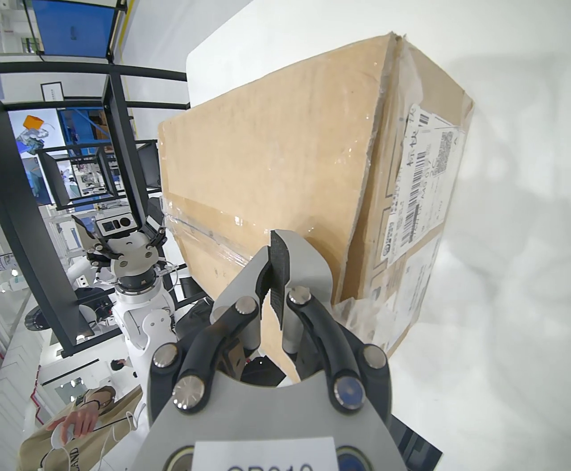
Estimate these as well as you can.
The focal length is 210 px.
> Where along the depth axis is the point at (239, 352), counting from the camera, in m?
0.080
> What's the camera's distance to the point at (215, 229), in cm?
20.4
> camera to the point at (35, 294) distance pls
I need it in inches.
20.1
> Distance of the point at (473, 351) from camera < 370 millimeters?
Yes
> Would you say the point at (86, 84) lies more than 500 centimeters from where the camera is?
No
